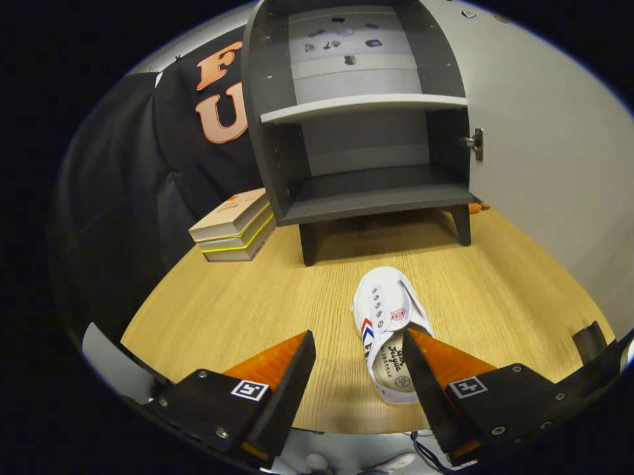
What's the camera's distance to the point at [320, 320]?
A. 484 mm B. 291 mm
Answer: B
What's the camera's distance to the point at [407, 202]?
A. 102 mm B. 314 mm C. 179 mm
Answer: B
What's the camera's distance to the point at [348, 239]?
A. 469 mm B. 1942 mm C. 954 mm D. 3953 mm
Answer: A
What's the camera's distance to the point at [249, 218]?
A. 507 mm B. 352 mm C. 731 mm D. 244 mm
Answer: A
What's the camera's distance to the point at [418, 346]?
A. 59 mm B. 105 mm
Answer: B
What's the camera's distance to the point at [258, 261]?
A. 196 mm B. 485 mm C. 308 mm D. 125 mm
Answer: B
